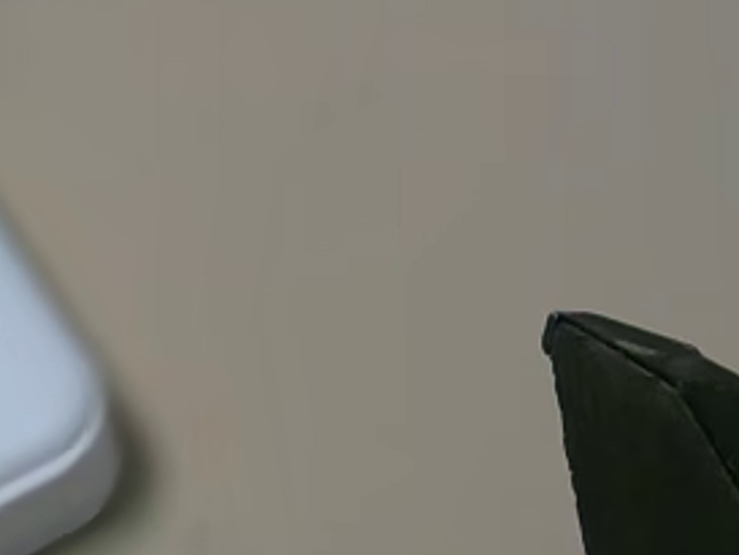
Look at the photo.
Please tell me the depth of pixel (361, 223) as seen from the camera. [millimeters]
248

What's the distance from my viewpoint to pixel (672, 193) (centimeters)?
26

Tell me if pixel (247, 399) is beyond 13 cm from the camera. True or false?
True.

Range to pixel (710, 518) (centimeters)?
9

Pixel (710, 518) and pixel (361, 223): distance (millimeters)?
159

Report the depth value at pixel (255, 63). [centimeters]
28

